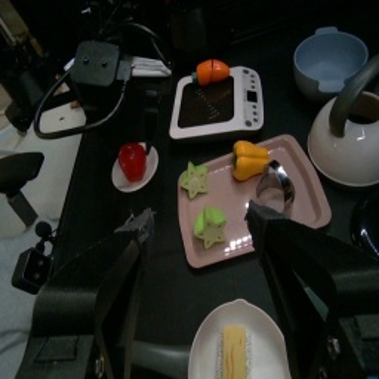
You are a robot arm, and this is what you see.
lens-to-surface at (86,361) distance	65 millimeters.
camera range to the pink tray at (296,207)	345 millimeters.
distance from camera to the white scale at (217,101)	463 millimeters.
